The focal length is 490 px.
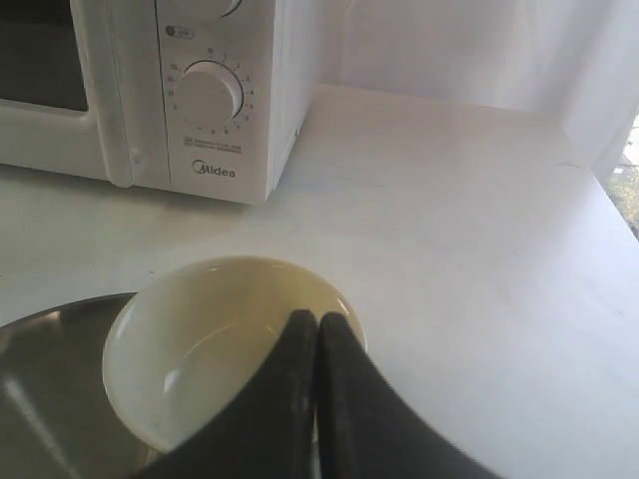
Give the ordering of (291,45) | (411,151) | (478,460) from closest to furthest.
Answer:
(478,460) → (291,45) → (411,151)

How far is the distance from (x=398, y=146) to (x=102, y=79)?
1.169 feet

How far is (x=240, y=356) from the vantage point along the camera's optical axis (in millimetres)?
302

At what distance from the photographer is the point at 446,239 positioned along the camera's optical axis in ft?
1.459

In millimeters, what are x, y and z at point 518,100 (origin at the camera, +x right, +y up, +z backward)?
(309, 185, -765)

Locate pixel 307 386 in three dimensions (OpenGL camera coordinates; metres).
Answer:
(-0.002, -0.028, -0.084)

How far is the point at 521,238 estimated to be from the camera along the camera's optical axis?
45.6cm

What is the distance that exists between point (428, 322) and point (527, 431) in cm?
9.3

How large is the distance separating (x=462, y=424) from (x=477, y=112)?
524 millimetres

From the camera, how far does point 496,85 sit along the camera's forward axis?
757 mm

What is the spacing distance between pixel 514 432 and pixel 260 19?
29.9 cm

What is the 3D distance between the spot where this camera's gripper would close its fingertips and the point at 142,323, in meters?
0.185

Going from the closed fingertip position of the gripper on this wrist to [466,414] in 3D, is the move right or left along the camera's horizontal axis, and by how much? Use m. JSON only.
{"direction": "right", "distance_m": 0.089}

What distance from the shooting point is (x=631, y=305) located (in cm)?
39.0

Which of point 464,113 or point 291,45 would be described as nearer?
point 291,45

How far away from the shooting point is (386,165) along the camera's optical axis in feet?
1.829

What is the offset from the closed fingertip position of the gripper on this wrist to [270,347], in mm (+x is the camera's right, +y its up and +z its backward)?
(-30, -48, -190)

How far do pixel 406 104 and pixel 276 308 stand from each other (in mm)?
491

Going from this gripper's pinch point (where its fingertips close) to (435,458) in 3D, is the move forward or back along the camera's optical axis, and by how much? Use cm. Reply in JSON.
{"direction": "back", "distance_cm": 5.7}

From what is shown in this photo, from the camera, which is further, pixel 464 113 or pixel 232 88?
pixel 464 113

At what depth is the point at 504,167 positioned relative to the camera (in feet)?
1.881

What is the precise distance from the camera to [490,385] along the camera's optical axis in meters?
0.315

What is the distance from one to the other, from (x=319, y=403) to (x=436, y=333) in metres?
0.266

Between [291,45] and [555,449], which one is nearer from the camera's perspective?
[555,449]

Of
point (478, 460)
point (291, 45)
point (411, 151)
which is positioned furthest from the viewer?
point (411, 151)

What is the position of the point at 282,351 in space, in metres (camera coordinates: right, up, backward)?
(-0.007, -0.025, -0.094)

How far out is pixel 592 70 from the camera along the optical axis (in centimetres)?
72.5
